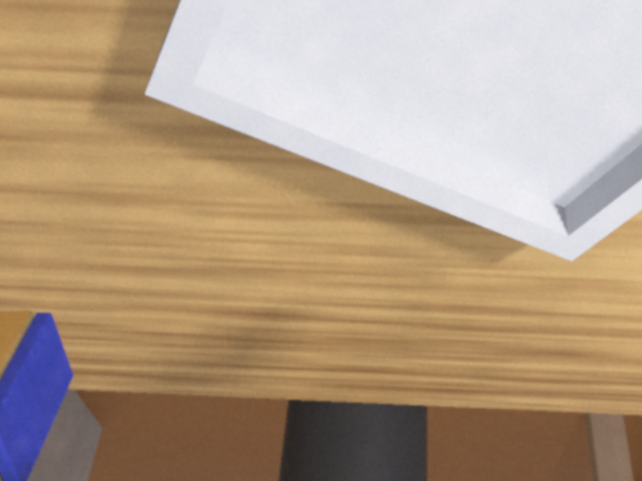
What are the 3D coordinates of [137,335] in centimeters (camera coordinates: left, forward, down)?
(6.1, 25.5, 3.2)

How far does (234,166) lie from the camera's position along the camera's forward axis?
0.18 metres

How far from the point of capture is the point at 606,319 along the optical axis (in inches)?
8.77

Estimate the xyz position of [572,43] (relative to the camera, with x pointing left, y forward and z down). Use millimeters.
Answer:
(-48, 140, -38)

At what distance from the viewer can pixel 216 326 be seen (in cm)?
24.6

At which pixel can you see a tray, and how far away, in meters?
(530, 50), 0.142 meters

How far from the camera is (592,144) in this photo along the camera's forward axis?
0.16 meters

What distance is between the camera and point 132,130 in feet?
0.57

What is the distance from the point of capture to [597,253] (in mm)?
196

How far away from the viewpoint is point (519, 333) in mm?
234

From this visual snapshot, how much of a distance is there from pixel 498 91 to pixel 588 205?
0.04 meters

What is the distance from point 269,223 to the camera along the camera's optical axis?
0.20 meters

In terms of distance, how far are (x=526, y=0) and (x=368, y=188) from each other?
6.4 centimetres
